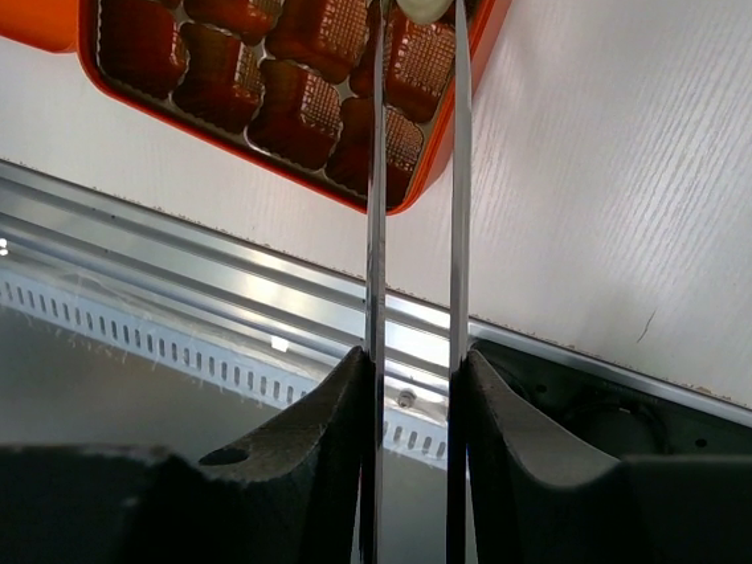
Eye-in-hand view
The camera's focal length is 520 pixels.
Q: Does the orange box at (x=274, y=74) lie left or right of the jaws?
A: Left.
Q: Does the lid at (x=36, y=1) lie left or right of the jaws?
A: Left.
Q: What's the along-axis gap between the gripper tips and the lid at (x=36, y=1)? (in centimeters)
A: 24.3 centimeters.
Q: If the end effector travels 20 centimeters straight along where it's pointed, does it stop short of the orange box at (x=274, y=74)?
A: No.
